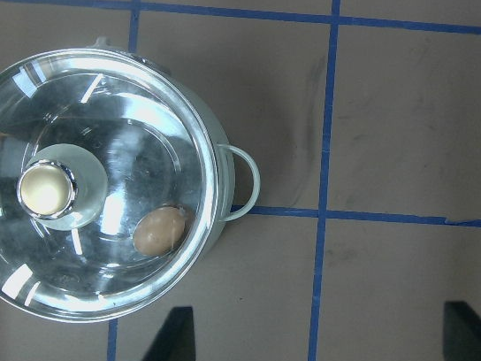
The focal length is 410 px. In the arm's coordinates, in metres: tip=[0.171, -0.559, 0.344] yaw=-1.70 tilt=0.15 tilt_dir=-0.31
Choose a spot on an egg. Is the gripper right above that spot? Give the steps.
Egg: at (160, 230)
Where the gripper would land: (289, 224)
Offset right in the image: about -0.130 m
Offset up in the image: about 0.005 m
Image right, in the arm's axes = (cos(yaw), sin(yaw)) = (cos(-1.70), sin(-1.70)) = (-0.129, -0.992)
Image up, in the arm's axes = (-sin(yaw), cos(yaw)) = (0.992, -0.129)
Move = offset right * image right + offset up * image up = -0.130 * (-0.129, -0.992) + 0.005 * (0.992, -0.129) = (0.022, 0.128) m
Goal = tip + move = (0.171, -0.559) + (0.022, 0.128) = (0.193, -0.431) m
Length of the move = sqrt(0.022^2 + 0.128^2) = 0.130 m
Lined up (within 0.02 m)? 0.130 >= 0.02, so no
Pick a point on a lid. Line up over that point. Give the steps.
Lid: at (67, 210)
Where the gripper would land: (289, 224)
Offset right in the image: about -0.171 m
Offset up in the image: about 0.032 m
Image right, in the arm's axes = (cos(yaw), sin(yaw)) = (cos(-1.70), sin(-1.70)) = (-0.129, -0.992)
Image up, in the arm's axes = (-sin(yaw), cos(yaw)) = (0.992, -0.129)
Move = offset right * image right + offset up * image up = -0.171 * (-0.129, -0.992) + 0.032 * (0.992, -0.129) = (0.054, 0.166) m
Goal = tip + move = (0.171, -0.559) + (0.054, 0.166) = (0.225, -0.393) m
Length of the move = sqrt(0.054^2 + 0.166^2) = 0.175 m
Lined up to begin with (within 0.02 m)? 0.175 >= 0.02, so no
